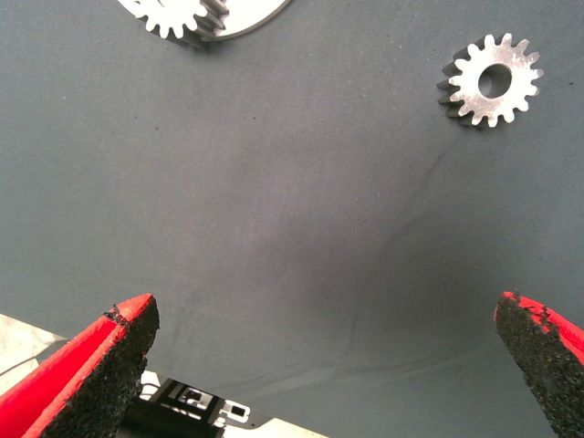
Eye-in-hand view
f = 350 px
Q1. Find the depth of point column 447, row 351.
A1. 23.6 centimetres.

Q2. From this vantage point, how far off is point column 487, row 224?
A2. 21.3 centimetres.

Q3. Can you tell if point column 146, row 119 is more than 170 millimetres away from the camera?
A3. Yes.

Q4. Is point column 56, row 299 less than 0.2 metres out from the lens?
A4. No.

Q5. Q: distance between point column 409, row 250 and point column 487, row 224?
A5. 4.9 centimetres.

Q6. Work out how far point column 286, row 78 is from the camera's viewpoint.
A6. 20.8 centimetres.

